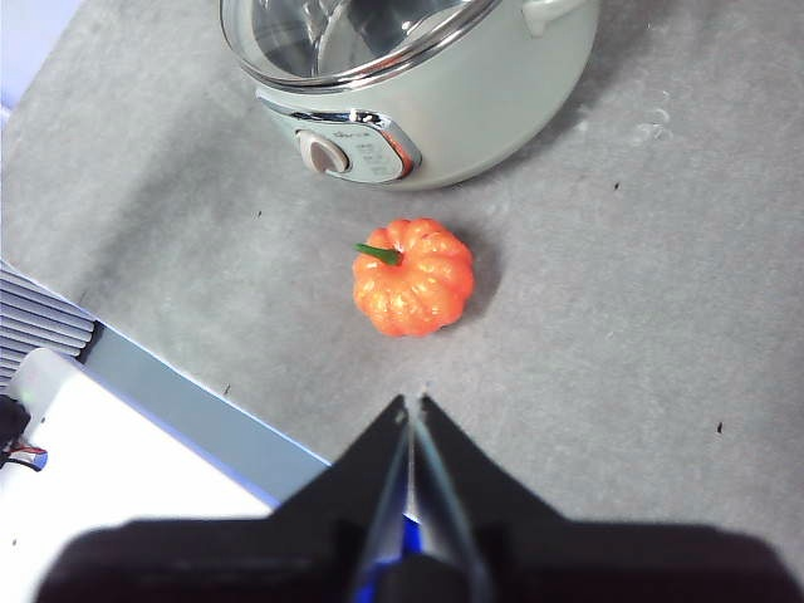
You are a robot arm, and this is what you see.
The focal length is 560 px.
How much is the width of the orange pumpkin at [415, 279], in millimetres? Looks like 80 mm.
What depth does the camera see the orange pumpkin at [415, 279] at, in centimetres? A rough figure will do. The orange pumpkin at [415, 279] sits about 36 cm away.
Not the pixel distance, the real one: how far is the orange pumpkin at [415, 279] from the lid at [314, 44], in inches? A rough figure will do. 9 in or so.
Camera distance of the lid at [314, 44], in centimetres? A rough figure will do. 47 cm from the camera.
